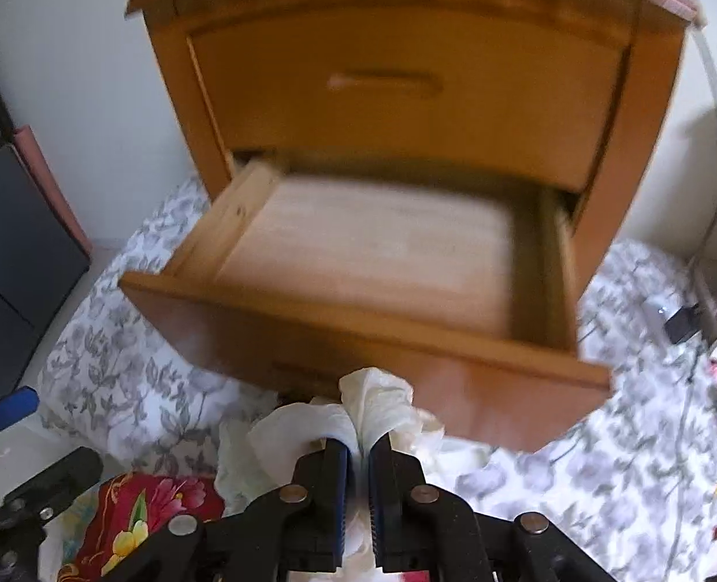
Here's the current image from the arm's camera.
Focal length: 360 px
<question>Seen from the camera, which is farther off, pixel x=229, y=108 or pixel x=381, y=321?</question>
<answer>That would be pixel x=229, y=108.</answer>
<question>How far off is pixel x=371, y=227 from whoever took this picture (centimeters)?</question>
<answer>39.6 centimetres.</answer>
<question>What's the 3D distance pixel x=269, y=381 to pixel x=569, y=321 (centimeters)?</question>
<answer>Best guess: 25.9 centimetres.</answer>
